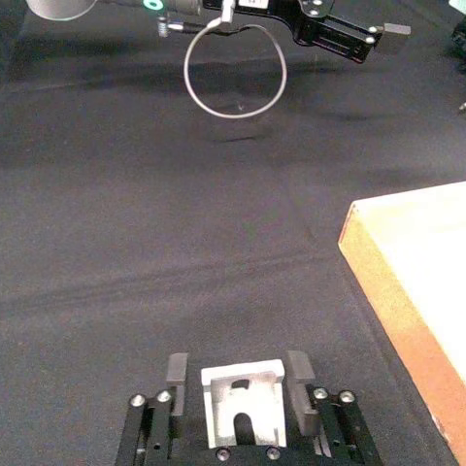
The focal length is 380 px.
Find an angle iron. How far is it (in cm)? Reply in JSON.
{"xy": [240, 400], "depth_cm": 18.4}
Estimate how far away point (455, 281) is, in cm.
24.0
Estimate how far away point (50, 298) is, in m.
0.232
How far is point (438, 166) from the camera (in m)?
0.315
